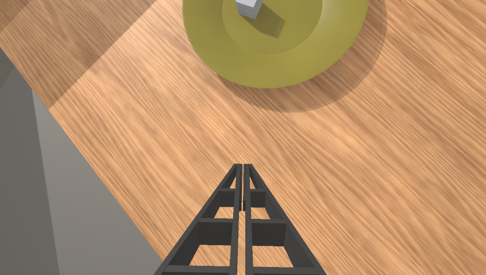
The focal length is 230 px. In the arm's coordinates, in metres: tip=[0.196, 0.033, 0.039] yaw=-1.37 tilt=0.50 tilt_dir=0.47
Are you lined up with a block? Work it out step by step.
Block: pixel (249, 7)
Spot straight below the gripper: (257, 162)
Offset right in the picture: about -0.008 m
Offset up in the picture: about 0.164 m
Picture right, in the arm's axes = (cos(yaw), sin(yaw)) = (cos(-1.37), sin(-1.37)) = (0.199, -0.980)
Picture up, in the arm's axes = (-sin(yaw), cos(yaw)) = (0.980, 0.199)
Move = offset right * picture right + offset up * picture up = -0.008 * (0.199, -0.980) + 0.164 * (0.980, 0.199) = (0.159, 0.040) m
Goal = tip + move = (0.196, 0.033) + (0.159, 0.040) = (0.355, 0.073) m
Distance to move = sqrt(0.159^2 + 0.040^2) = 0.164 m
Lined up (within 0.02 m)? 0.164 >= 0.02, so no
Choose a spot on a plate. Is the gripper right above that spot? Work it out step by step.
Plate: pixel (272, 38)
Spot straight below the gripper: (257, 162)
Offset right in the picture: about 0.016 m
Offset up in the picture: about 0.138 m
Picture right, in the arm's axes = (cos(yaw), sin(yaw)) = (cos(-1.37), sin(-1.37)) = (0.199, -0.980)
Picture up, in the arm's axes = (-sin(yaw), cos(yaw)) = (0.980, 0.199)
Move = offset right * picture right + offset up * picture up = 0.016 * (0.199, -0.980) + 0.138 * (0.980, 0.199) = (0.138, 0.012) m
Goal = tip + move = (0.196, 0.033) + (0.138, 0.012) = (0.334, 0.045) m
Distance to move = sqrt(0.138^2 + 0.012^2) = 0.139 m
Lined up (within 0.02 m)? 0.139 >= 0.02, so no
